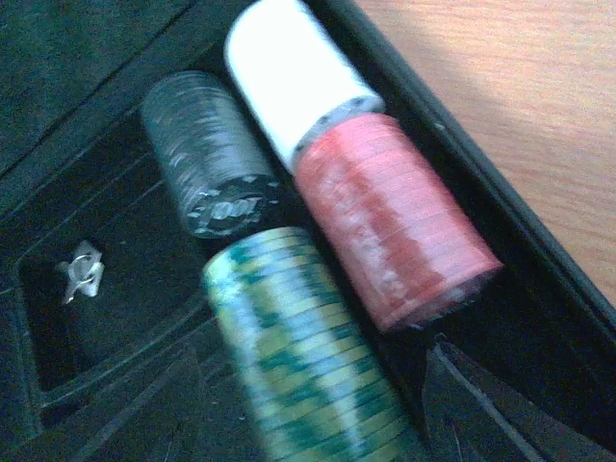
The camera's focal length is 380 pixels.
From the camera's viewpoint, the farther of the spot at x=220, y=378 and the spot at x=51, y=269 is the spot at x=51, y=269.
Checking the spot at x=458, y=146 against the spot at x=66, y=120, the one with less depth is the spot at x=458, y=146.
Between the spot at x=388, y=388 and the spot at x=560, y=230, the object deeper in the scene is the spot at x=560, y=230.
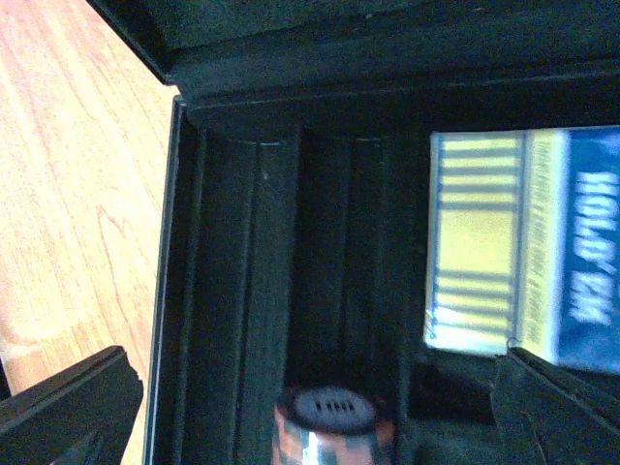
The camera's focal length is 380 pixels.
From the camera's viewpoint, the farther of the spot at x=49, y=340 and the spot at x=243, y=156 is the spot at x=49, y=340.
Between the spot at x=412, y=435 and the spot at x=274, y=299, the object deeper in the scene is the spot at x=274, y=299.
